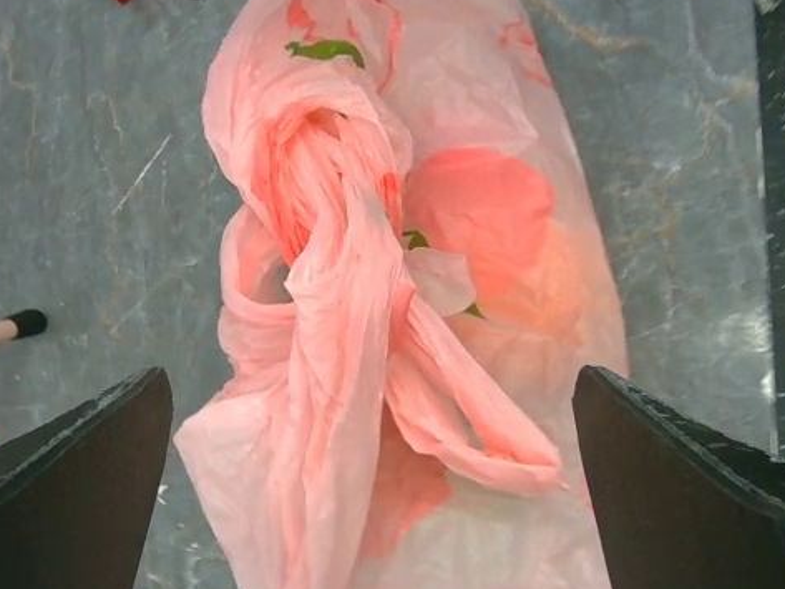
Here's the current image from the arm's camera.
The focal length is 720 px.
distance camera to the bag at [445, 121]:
31.6 centimetres
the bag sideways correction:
right 3.1 centimetres
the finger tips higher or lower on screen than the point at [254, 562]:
higher
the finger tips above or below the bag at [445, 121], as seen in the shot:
below
